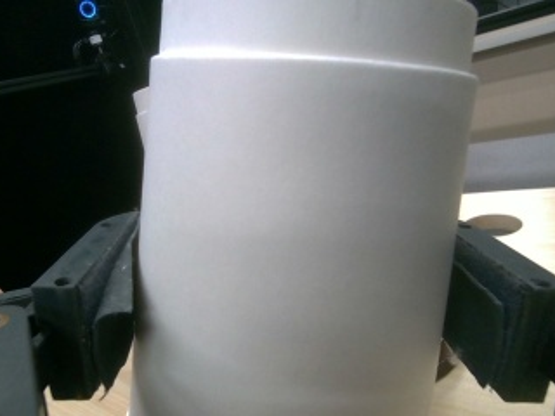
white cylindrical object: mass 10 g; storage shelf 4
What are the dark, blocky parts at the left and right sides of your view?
They are the fingers of your gripper.

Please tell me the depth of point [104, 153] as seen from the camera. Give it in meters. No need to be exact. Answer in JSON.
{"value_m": 1.5}

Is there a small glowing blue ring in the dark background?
Yes, a small blue ring is glowing in the dark background.

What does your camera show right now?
A large white cylindrical object, which looks like rolled paper or stacked cups, fills the view between two dark gripper fingers, with a pale wooden surface and a dark area behind it.

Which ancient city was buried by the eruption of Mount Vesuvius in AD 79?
Pompeii

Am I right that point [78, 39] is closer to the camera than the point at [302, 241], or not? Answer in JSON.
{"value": false}

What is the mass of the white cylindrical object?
The white cylindrical object has a mass of 10 g.

